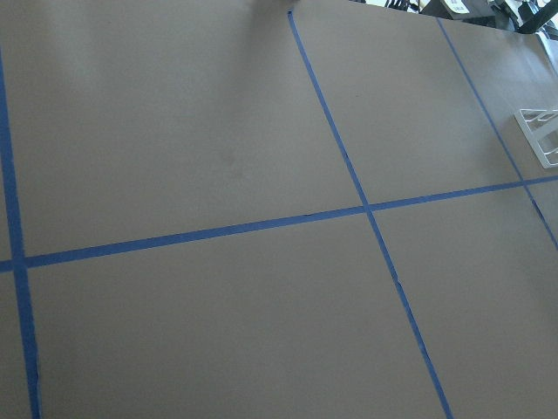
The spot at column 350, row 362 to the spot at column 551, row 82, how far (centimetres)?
95.0 centimetres

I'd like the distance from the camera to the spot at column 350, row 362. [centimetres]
44.3 centimetres

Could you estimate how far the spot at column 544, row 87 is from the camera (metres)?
0.967 metres

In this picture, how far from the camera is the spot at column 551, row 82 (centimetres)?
100.0 centimetres

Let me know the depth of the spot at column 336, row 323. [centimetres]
45.5 centimetres

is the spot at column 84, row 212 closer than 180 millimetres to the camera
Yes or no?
no

